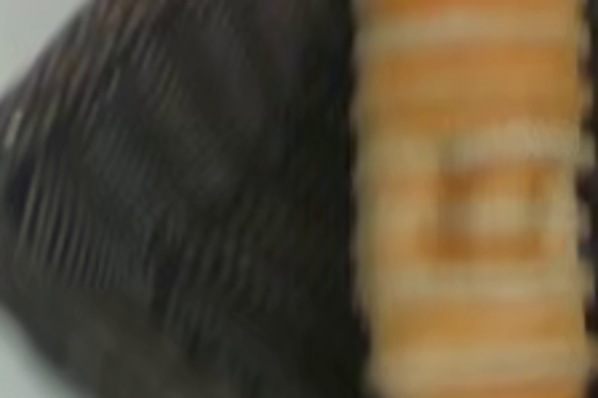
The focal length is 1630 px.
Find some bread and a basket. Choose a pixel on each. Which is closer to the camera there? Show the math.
Bread: pixel (476, 166), depth ≈ 40.6 cm
Basket: pixel (134, 284), depth ≈ 44.9 cm
Depths: 40.6 < 44.9
Closer to the camera: bread
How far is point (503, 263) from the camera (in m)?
0.404
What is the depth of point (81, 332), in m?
0.381
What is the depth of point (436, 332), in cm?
40.3
